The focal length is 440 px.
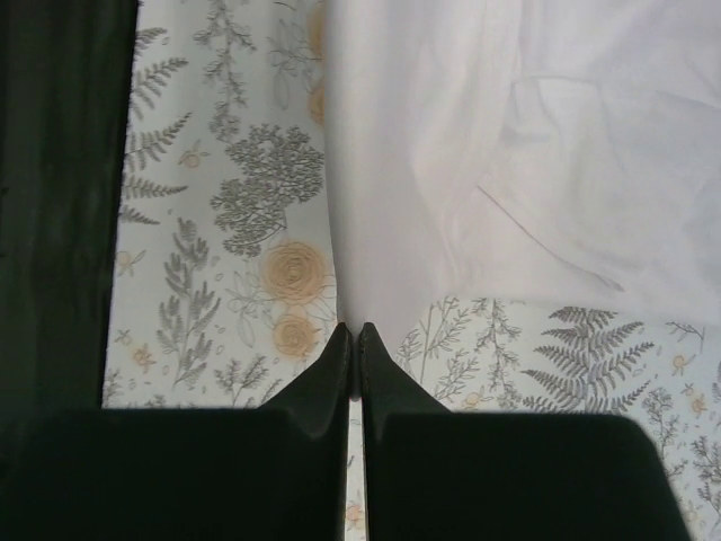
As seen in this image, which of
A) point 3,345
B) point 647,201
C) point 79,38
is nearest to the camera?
point 79,38

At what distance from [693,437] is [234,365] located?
1.148ft

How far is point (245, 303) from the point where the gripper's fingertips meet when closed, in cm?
15.1

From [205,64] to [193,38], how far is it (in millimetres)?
15

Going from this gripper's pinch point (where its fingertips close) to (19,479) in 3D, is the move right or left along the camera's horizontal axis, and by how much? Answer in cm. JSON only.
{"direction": "left", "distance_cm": 2.3}

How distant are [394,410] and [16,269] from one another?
283mm

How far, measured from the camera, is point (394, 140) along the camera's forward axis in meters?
0.261

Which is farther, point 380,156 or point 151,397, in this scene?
point 151,397

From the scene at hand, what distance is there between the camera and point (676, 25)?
27.5 cm

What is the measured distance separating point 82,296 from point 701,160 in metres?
0.408

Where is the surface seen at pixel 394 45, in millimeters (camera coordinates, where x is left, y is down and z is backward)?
(-19, -132, -252)

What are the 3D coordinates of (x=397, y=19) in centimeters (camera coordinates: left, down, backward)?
(-2.1, -14.6, -25.1)

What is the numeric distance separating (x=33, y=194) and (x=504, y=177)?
284mm

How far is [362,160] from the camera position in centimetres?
25.5

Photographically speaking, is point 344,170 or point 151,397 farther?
point 151,397

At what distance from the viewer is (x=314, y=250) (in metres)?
0.281

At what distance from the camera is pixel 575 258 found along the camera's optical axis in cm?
29.5

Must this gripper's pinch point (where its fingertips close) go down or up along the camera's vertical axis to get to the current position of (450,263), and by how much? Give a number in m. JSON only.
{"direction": "up", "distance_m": 0.027}

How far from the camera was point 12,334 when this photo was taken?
0.268 metres

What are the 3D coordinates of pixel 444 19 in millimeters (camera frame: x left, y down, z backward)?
(-49, -149, -256)

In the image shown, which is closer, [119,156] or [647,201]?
[119,156]

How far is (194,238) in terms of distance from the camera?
0.272 m

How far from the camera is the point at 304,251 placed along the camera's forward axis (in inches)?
11.05

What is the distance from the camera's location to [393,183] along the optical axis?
0.868 feet

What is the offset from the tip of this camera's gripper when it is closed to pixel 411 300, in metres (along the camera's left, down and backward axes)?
(-0.034, -0.003, -0.138)

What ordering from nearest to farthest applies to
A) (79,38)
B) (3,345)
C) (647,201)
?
(79,38)
(3,345)
(647,201)

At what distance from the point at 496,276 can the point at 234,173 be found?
17.9 centimetres
